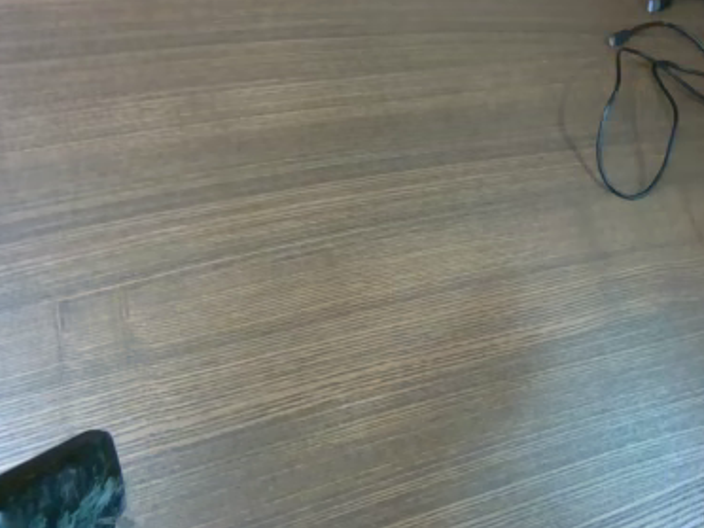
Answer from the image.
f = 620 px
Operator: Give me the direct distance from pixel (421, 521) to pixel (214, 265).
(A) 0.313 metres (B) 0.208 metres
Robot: B
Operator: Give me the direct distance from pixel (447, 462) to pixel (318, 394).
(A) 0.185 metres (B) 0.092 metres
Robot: B
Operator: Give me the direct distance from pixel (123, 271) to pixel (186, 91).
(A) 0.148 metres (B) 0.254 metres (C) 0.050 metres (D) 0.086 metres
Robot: A
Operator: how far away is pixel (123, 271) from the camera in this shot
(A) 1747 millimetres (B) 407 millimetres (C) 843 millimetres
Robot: B
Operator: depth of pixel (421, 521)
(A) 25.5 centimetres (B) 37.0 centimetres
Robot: B
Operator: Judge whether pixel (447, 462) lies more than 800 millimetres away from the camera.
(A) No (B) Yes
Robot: A
